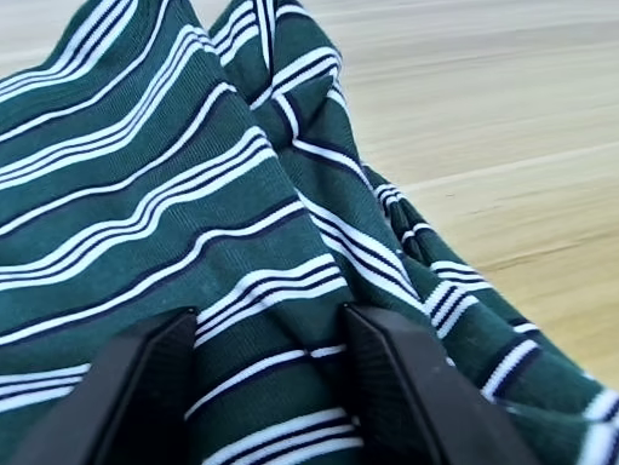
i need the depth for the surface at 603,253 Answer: I'd say 13.4 centimeters.
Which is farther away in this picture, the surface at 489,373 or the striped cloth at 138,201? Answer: The striped cloth at 138,201, by depth.
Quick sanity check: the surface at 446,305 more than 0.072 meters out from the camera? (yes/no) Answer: Yes.
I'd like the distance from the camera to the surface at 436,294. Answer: The surface at 436,294 sits about 10.6 centimeters away.
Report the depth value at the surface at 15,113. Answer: The camera is 14.1 centimeters from the surface at 15,113.
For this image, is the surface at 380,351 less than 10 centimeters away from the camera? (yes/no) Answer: Yes.
